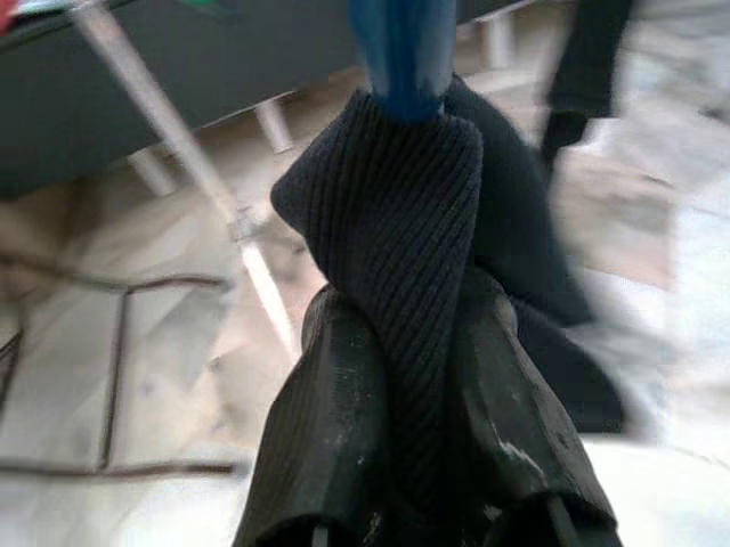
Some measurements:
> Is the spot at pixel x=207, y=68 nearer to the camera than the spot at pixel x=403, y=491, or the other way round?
spot at pixel x=403, y=491
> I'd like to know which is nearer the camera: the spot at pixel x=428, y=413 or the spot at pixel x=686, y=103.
spot at pixel x=428, y=413
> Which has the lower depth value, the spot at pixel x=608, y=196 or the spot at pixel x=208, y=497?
spot at pixel x=208, y=497
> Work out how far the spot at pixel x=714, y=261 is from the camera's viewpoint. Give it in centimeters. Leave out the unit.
83.3
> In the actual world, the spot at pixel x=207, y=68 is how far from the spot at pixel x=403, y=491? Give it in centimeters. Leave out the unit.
118.7
